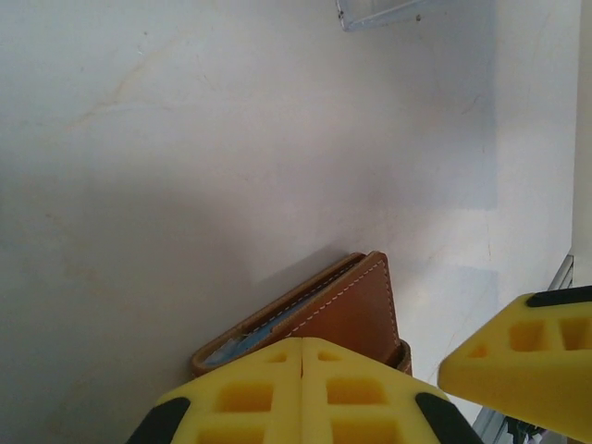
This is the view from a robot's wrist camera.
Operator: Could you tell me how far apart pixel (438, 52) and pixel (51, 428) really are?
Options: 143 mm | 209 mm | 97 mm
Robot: 209 mm
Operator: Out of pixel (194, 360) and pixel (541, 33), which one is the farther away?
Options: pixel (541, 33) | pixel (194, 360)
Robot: pixel (541, 33)
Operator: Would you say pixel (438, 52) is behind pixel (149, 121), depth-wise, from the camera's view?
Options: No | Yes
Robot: Yes
